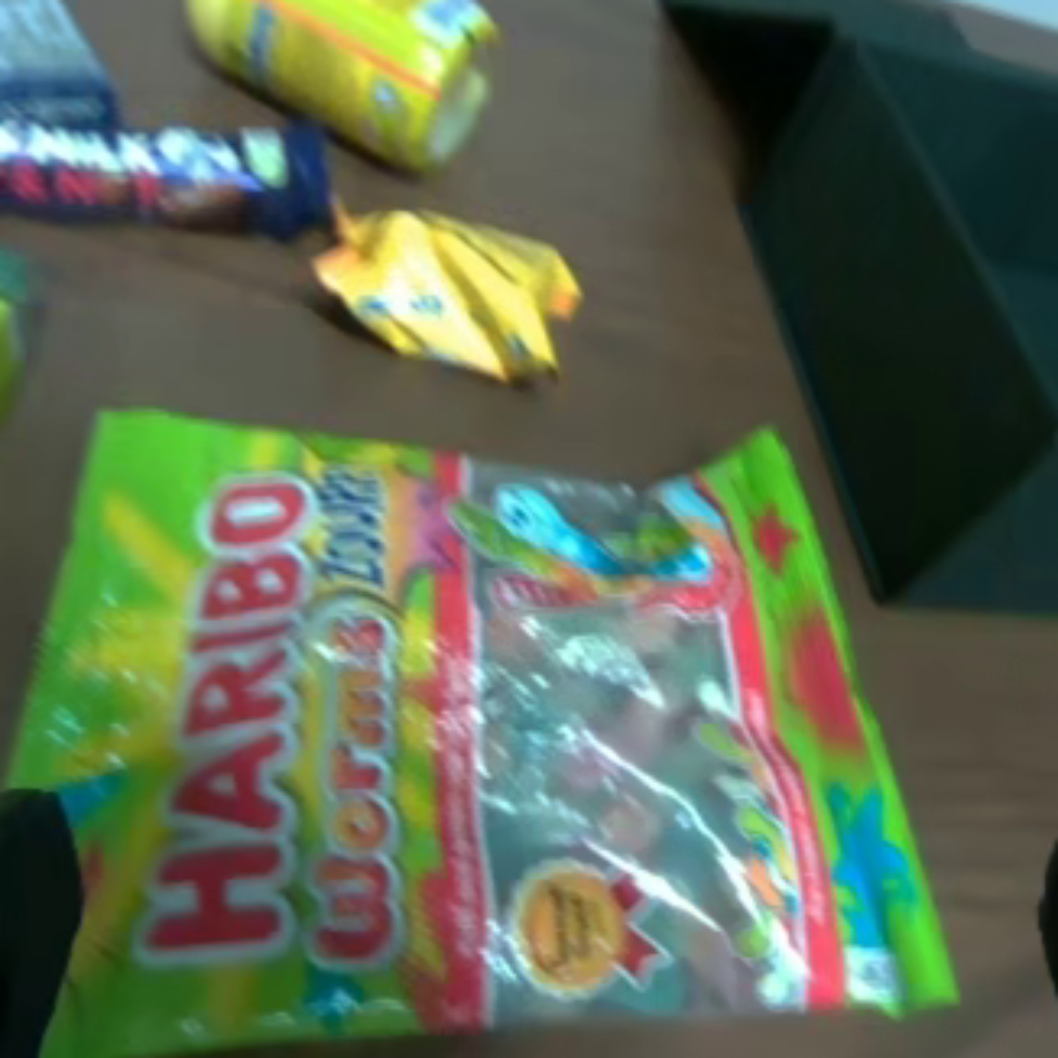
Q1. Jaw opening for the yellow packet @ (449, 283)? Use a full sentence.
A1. The real-world width of the yellow packet @ (449, 283) is close to 1.5 inches.

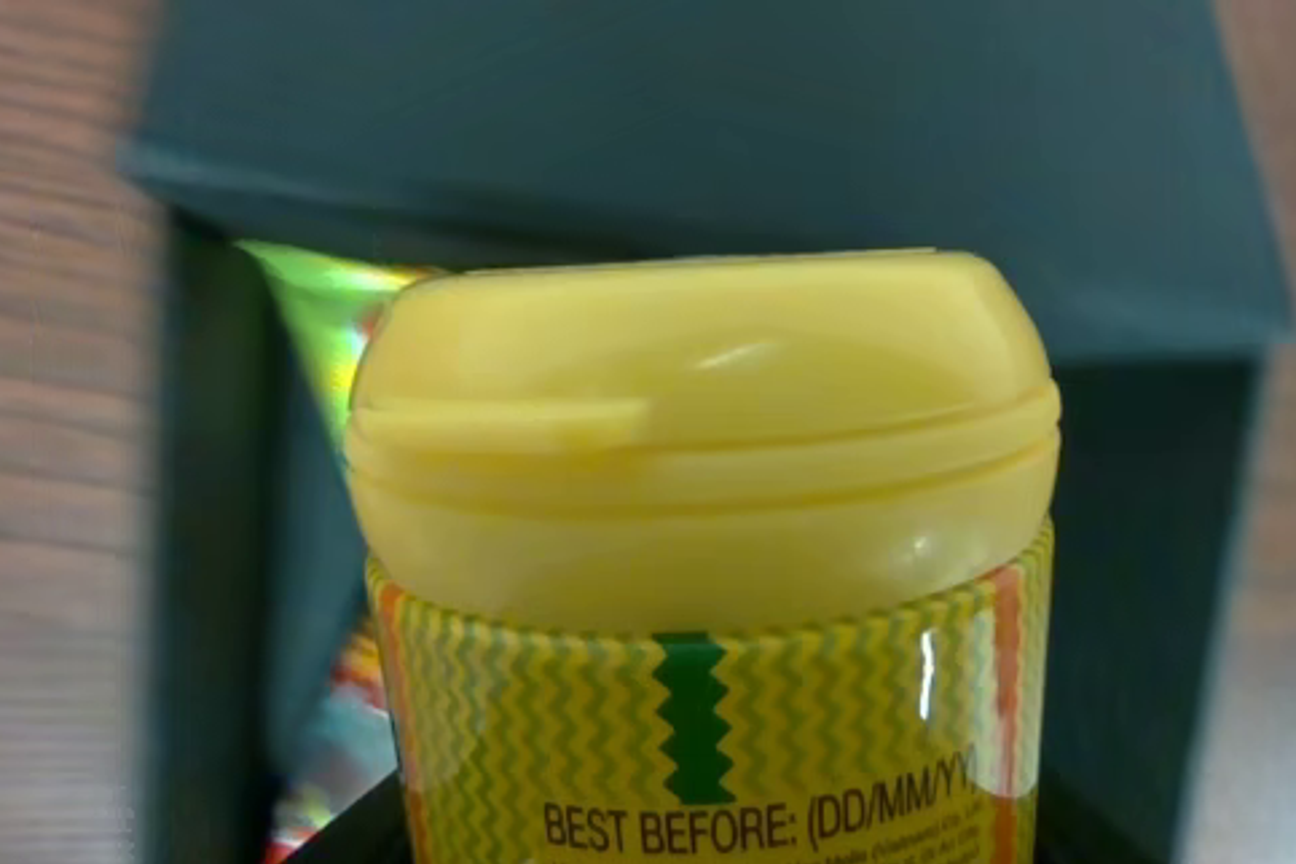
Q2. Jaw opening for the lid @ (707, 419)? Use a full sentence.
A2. The real-world width of the lid @ (707, 419) is close to 0.9 inches.

